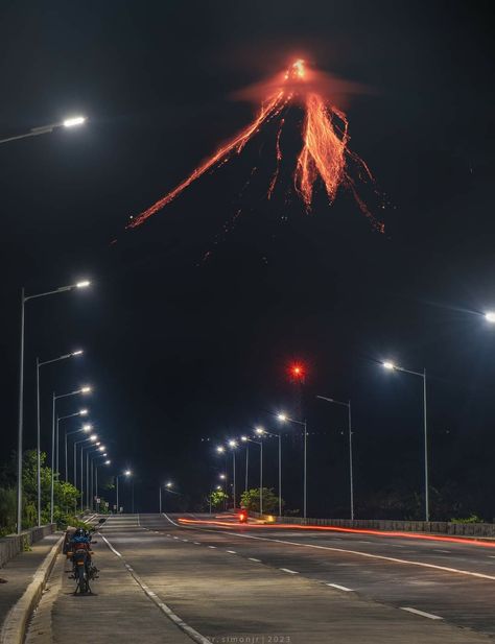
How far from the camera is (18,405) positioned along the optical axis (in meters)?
45.2

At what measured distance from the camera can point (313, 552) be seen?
4072cm

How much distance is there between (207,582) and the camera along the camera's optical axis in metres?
27.1

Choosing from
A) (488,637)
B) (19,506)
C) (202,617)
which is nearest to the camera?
(488,637)

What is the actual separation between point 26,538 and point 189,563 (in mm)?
11409

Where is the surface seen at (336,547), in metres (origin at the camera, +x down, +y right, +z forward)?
(7.33, 2.90, 44.12)

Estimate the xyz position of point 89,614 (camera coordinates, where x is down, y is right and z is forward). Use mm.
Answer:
(4359, -2358, 20250)

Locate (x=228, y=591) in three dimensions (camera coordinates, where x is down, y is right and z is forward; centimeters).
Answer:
(486, -35, 2448)

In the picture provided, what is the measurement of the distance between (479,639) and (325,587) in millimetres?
9551

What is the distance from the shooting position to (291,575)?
28.9 meters

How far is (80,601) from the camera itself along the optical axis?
23062 millimetres

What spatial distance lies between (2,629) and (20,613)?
226cm

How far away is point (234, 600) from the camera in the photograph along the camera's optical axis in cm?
2216

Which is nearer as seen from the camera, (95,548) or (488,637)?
(488,637)

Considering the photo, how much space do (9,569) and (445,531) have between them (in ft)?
114

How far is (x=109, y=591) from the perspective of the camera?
25438 mm

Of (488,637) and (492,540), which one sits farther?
(492,540)

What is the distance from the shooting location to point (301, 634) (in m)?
16.4

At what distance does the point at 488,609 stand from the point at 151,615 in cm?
485

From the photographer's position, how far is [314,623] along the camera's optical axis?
17734mm

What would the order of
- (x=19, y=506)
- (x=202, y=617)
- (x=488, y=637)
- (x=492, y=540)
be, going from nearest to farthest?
1. (x=488, y=637)
2. (x=202, y=617)
3. (x=19, y=506)
4. (x=492, y=540)

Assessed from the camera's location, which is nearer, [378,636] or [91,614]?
[378,636]

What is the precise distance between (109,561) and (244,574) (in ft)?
31.6
